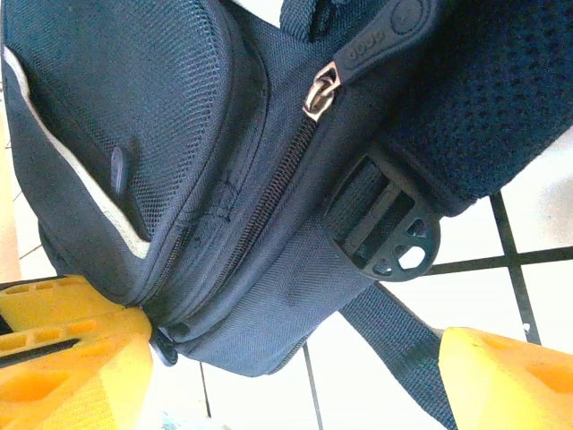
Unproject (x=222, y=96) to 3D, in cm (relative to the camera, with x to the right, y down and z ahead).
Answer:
(-1.9, -3.7, 10.7)

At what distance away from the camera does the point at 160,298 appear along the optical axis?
154 mm

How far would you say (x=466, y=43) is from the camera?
85 mm

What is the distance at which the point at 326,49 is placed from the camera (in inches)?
3.76

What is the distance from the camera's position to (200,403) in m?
0.244

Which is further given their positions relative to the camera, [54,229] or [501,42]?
[54,229]

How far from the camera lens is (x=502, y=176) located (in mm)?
86

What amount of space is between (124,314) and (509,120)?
16.4 centimetres

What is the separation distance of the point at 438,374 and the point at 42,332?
155 millimetres

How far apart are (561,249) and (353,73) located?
8.4 centimetres

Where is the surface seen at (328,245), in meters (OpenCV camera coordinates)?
(0.014, 0.009, 0.115)

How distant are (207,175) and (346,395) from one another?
120 millimetres

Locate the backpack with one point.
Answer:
(116,116)

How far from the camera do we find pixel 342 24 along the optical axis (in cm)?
9.2

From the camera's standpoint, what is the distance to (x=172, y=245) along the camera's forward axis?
0.135 metres

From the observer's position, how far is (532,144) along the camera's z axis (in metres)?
0.080

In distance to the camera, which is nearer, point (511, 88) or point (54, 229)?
point (511, 88)

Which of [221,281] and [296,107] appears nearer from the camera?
[296,107]
